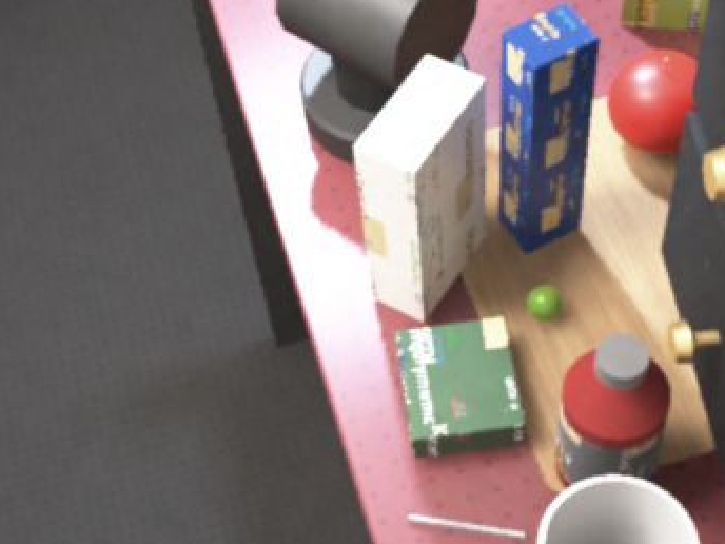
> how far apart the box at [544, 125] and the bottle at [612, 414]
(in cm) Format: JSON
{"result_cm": 19.9}
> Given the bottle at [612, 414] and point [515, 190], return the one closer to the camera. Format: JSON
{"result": "bottle at [612, 414]"}
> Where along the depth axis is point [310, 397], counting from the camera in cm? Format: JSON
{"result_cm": 201.1}
